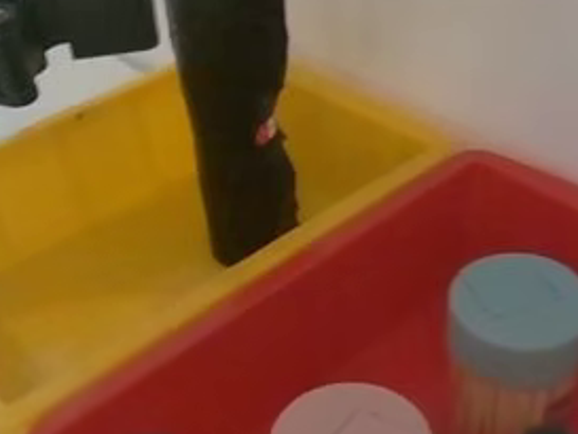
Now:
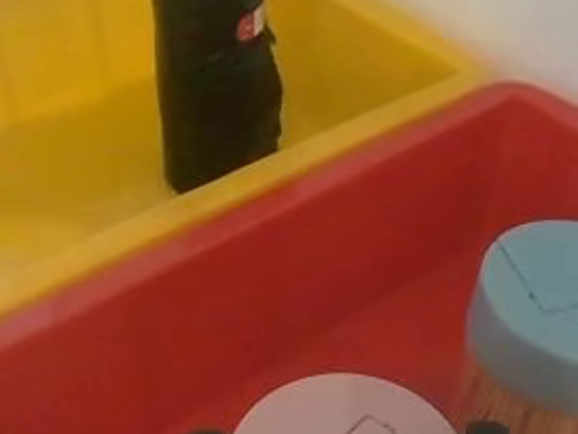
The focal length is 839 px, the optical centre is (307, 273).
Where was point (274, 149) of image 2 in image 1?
[295, 223]
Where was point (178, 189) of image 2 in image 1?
[225, 263]
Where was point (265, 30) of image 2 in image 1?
[278, 132]
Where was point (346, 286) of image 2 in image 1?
[361, 321]
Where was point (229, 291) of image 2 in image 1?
[273, 333]
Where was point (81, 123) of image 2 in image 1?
[139, 218]
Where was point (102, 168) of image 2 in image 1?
[161, 252]
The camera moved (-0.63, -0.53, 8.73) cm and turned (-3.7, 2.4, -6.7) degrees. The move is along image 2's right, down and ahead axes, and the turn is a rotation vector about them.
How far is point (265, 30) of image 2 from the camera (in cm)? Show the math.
Match in image 1: (278, 132)
Lens distortion: small
With the camera's turn undone = (278, 132) rotated by (3.7, -2.4, 6.7) degrees = (262, 71)
Disparity in y = 71 - 30 = 41 px
Pixels from centre = 71 - 273 = -202 px
Depth = (focal length * move down - pixels from centre * move ahead) / disparity = (839 * (-0.53) - (-202) * 8.73) / 41 = (-444.67 - (-1763.46)) / 41 = 1318.79 / 41 = 32.2 cm
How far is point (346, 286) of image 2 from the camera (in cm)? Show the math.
Match in image 1: (361, 321)
Lens distortion: small
With the camera's turn undone = (361, 321) rotated by (3.7, -2.4, 6.7) degrees = (323, 271)
Disparity in x = 323 - 346 = -23 px
Pixels from centre = 323 - 307 = 16 px
Depth = (focal length * move right - pixels from centre * move ahead) / disparity = (839 * (-0.63) - 16 * 8.73) / (-23) = (-528.57 - 139.68) / (-23) = -668.25 / (-23) = 29.1 cm
